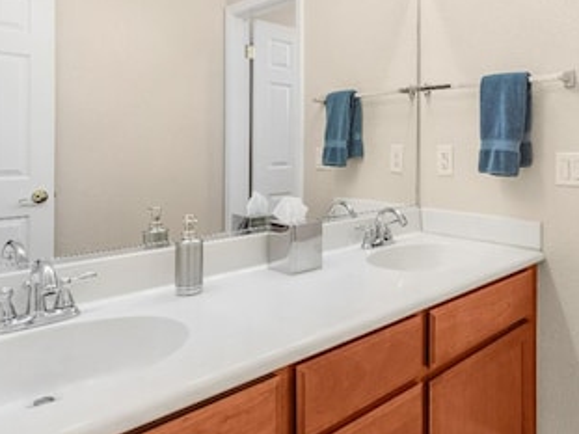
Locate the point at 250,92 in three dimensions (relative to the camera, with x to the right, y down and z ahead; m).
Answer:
(-0.11, -0.40, 1.63)

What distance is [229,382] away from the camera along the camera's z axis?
36.3 inches

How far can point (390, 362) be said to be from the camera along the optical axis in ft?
3.92

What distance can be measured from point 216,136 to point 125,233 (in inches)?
14.4

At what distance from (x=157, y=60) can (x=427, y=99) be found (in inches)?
42.2

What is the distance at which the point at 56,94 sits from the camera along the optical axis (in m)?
1.30

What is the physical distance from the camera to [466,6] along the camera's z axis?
1785 millimetres

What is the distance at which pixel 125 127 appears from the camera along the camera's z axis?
1.41m

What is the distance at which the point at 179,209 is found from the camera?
4.96ft

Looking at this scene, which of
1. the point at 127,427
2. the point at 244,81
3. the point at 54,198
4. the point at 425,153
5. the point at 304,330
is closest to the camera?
the point at 127,427

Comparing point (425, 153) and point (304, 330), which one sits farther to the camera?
point (425, 153)

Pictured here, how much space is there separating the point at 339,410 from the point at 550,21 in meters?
1.36

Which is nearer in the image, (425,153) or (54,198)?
(54,198)

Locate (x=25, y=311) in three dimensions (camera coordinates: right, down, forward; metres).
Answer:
(-0.53, 0.19, 1.23)

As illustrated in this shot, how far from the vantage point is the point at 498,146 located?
5.28 feet

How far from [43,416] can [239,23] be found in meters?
1.14

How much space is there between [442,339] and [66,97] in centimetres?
110

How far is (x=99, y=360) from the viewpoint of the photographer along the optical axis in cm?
120

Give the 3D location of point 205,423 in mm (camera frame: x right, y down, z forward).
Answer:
(-120, 323, 910)

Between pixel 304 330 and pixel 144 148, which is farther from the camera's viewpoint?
pixel 144 148

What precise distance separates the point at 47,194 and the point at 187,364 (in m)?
0.62

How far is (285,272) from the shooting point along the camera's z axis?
1.52 m

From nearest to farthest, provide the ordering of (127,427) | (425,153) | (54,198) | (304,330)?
(127,427) → (304,330) → (54,198) → (425,153)
